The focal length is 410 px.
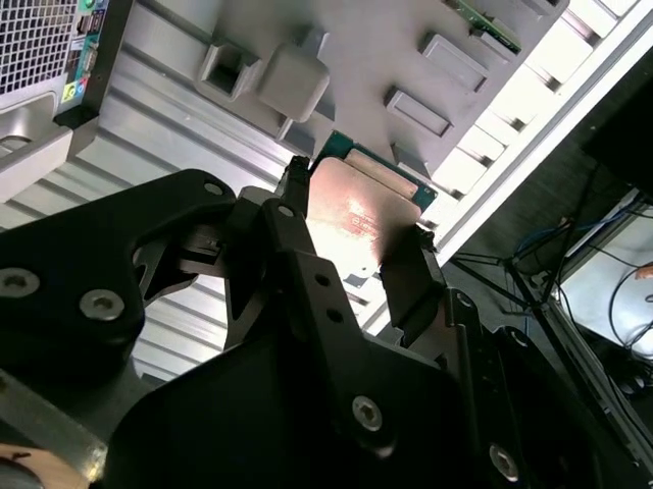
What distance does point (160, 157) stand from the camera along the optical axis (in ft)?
1.216

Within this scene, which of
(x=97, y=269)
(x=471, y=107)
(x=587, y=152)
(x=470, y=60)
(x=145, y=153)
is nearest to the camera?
(x=97, y=269)

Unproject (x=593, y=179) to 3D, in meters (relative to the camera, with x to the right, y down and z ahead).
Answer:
(0.828, -0.194, 1.236)

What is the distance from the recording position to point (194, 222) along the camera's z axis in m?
0.097

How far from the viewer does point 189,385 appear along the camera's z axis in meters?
0.061

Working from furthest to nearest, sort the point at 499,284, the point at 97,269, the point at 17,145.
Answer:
the point at 499,284 → the point at 17,145 → the point at 97,269

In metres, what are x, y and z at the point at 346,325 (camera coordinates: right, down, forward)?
(0.004, 0.016, 0.078)

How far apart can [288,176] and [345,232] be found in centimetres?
3.2

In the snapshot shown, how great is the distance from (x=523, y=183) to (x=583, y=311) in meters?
0.511

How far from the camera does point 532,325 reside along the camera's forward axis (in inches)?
63.19

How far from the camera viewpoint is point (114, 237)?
0.076 m

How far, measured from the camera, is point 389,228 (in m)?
0.149

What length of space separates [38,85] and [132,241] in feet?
0.831

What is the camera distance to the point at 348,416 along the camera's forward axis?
2.37 inches

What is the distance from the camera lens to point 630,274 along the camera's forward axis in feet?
4.245

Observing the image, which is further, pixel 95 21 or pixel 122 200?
pixel 95 21

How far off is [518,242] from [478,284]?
0.224 metres

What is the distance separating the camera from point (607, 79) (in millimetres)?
325

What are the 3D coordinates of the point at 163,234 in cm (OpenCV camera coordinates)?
(-3.5, -0.2, 8.7)

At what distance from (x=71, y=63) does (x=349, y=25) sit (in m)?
0.202

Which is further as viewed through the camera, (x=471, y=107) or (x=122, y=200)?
(x=471, y=107)

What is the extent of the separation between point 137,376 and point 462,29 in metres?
0.328

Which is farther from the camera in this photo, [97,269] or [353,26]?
[353,26]
